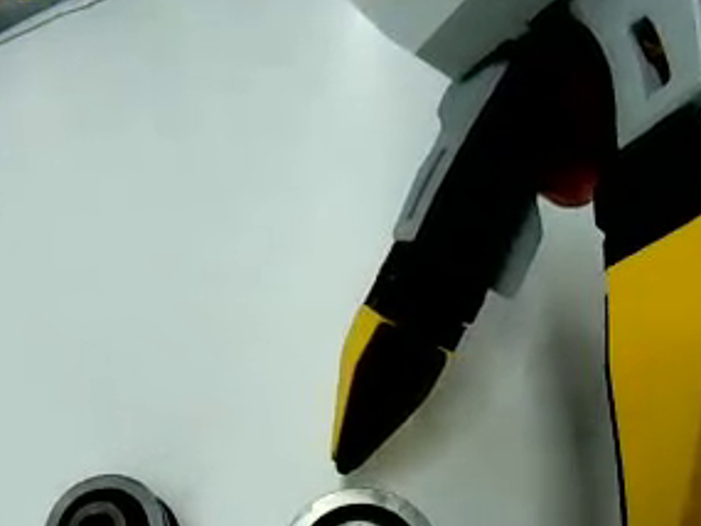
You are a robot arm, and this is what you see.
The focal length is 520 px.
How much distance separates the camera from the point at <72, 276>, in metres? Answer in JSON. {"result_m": 0.240}
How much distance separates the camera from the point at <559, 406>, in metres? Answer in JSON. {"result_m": 0.171}
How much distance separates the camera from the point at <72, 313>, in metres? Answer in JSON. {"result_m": 0.219}
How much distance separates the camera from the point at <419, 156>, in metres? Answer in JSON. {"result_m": 0.309}
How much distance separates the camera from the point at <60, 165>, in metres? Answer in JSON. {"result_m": 0.342}
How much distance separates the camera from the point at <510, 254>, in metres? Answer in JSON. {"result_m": 0.154}
